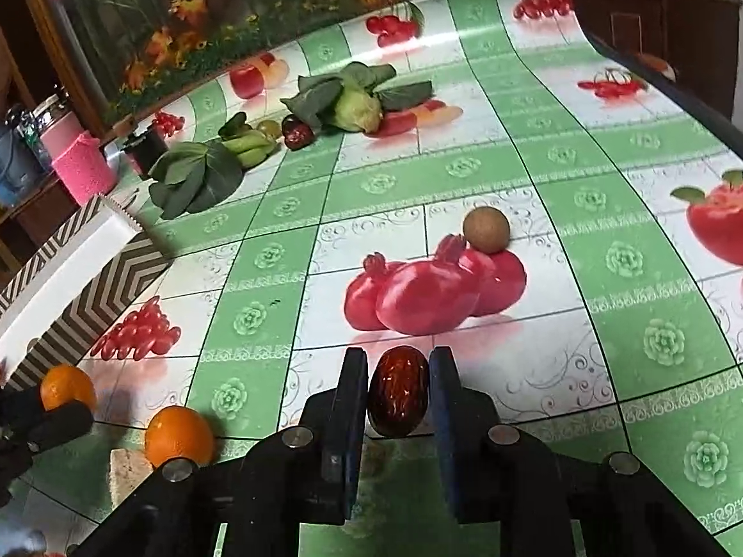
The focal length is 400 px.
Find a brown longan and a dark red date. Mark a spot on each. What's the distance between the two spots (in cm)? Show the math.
Brown longan: pixel (487, 228), depth ≈ 18.2 cm
Dark red date: pixel (397, 390), depth ≈ 11.5 cm
Offset in the image plane ≈ 7.0 cm
Depth offset = 18.2 - 11.5 = 6.7 cm
Straight-line distance = √(offset in the image plane² + depth offset²) = √(7.0² + 6.7²) = 9.7 cm
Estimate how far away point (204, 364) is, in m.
0.191
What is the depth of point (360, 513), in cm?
12.0
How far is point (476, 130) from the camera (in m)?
0.291
